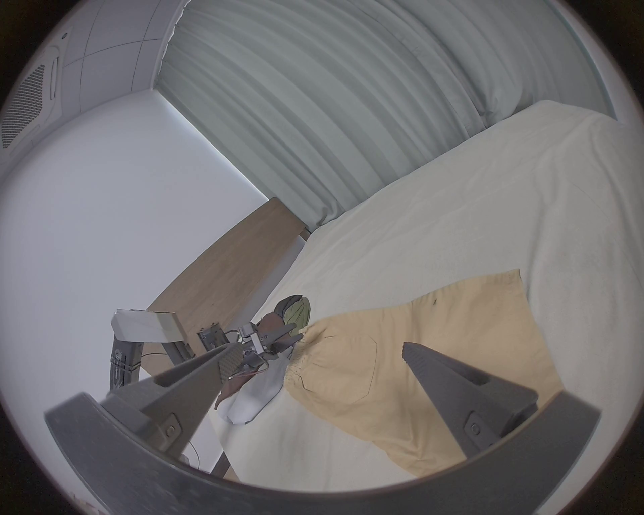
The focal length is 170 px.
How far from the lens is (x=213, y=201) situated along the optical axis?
3.767 feet

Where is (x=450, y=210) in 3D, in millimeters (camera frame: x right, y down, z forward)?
(373, -138, 420)

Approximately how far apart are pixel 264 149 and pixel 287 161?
0.20 m

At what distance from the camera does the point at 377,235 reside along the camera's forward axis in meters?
0.65

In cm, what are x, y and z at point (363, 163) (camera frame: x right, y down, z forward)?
(28.0, -62.7, 104.1)

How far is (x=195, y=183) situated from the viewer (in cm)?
108.6

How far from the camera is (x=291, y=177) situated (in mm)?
1264

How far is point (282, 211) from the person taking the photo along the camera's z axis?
1444 millimetres

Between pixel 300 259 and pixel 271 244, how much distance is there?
10.78 inches

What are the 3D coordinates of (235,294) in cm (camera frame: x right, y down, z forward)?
(-51.8, 21.7, 97.6)

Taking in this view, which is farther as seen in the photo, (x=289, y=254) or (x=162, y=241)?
(x=289, y=254)

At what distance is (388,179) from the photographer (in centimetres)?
105.0

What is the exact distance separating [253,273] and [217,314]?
34.8cm

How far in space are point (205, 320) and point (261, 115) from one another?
1.38 m

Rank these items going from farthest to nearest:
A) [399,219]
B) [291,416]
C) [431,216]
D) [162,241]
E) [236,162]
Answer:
[236,162] → [162,241] → [399,219] → [431,216] → [291,416]

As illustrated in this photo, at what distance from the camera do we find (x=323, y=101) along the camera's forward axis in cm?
83.7

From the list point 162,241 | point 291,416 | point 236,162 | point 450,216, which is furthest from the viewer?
point 236,162

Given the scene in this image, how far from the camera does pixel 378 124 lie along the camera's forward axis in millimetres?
835

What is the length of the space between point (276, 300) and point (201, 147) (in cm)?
148.8

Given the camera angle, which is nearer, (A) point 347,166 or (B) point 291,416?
(B) point 291,416

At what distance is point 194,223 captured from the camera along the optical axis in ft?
3.32

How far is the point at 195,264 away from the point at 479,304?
1191mm

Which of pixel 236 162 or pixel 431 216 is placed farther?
pixel 236 162
